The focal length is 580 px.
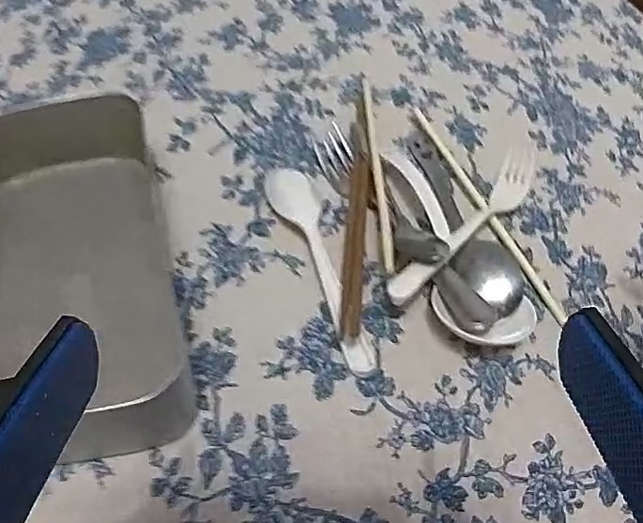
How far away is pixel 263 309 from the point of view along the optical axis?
311 millimetres

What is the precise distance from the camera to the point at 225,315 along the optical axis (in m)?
0.307

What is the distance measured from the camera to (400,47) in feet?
1.562

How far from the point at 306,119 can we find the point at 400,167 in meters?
0.083

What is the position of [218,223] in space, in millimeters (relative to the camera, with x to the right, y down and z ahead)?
(-62, -22, 345)

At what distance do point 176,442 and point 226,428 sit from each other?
0.025m

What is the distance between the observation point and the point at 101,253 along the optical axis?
1.059 feet

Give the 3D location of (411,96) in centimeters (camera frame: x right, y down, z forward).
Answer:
(7.0, -12.7, 43.1)

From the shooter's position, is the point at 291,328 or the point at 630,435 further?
the point at 291,328

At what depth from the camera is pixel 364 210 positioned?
349mm

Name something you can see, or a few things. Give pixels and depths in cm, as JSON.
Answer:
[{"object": "table", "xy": [425, 7], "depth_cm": 52.4}, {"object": "metal spoon", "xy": [486, 284], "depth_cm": 30.3}, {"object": "empty grey metal tin", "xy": [59, 251], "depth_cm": 32.0}]

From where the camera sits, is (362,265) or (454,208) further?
(454,208)

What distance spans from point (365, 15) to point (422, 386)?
36.7 cm

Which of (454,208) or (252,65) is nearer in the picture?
(454,208)

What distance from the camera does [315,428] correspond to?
27.1 cm

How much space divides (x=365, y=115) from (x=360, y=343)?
0.604 feet

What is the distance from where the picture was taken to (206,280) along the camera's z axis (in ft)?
1.050

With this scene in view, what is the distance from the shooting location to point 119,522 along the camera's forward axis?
234 millimetres
